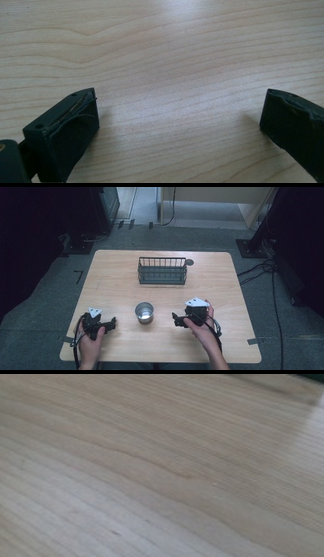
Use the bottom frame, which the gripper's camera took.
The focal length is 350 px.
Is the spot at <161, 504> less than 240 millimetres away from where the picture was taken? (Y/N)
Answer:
Y
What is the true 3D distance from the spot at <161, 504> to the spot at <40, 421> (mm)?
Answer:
94 millimetres
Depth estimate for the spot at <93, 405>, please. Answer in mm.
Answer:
220 millimetres
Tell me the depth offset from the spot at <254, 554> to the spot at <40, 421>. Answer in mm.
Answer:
45 millimetres
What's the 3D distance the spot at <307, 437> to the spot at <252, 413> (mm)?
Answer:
34 millimetres
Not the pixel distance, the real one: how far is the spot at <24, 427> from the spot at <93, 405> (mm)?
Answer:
45 millimetres
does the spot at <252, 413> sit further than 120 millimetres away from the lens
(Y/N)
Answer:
Y
